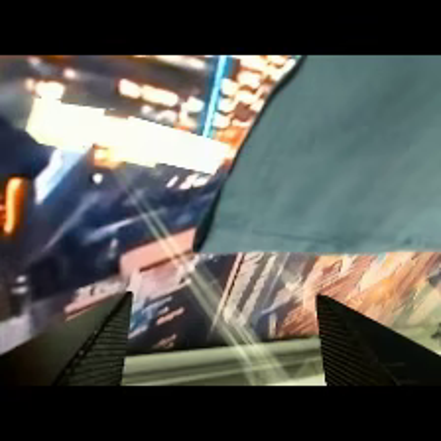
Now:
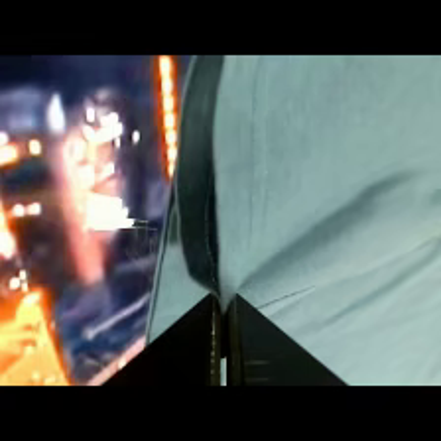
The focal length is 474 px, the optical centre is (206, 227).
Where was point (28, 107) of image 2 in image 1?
out of view
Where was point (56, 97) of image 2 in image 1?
out of view
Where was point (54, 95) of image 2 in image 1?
out of view
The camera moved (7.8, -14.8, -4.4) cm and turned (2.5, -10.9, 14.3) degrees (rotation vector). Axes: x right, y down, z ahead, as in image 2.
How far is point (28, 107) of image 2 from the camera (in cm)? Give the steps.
Match in image 1: out of view, so can't triangulate
Estimated depth ≈ 14.4 cm
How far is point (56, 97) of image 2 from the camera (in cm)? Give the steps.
Match in image 1: out of view, so can't triangulate
Estimated depth ≈ 14.7 cm
